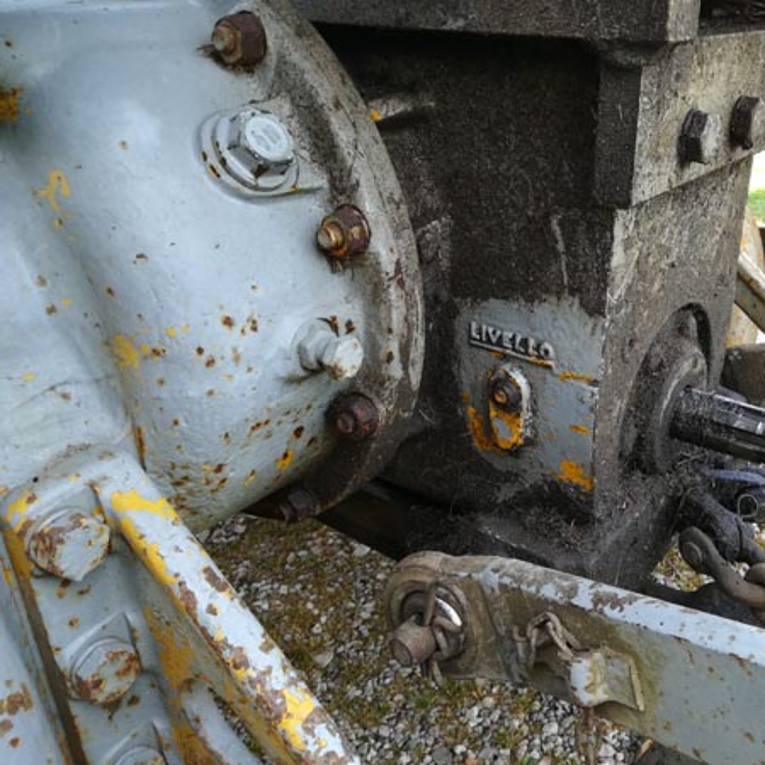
[INFO] the bolt with washer at <255, 150> grip opening (centimetres): 4.7
[INFO] grip width for the hex nut at <68, 544> (centimetres): 3.1
